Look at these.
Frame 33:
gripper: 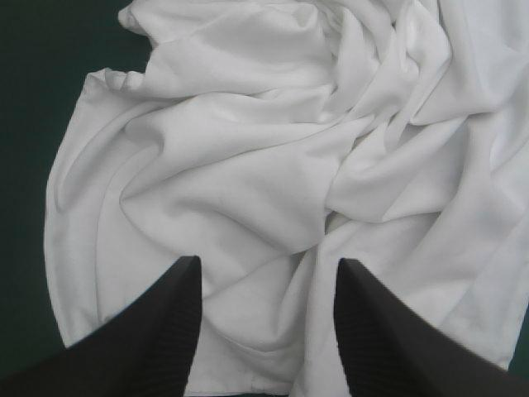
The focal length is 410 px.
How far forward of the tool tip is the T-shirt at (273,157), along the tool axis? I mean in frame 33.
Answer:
117 millimetres
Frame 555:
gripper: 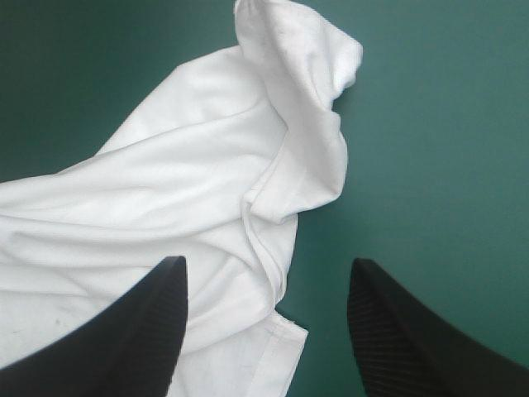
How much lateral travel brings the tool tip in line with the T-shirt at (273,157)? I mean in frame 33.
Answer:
right 4 millimetres
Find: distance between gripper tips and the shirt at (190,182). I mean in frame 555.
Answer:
191 millimetres
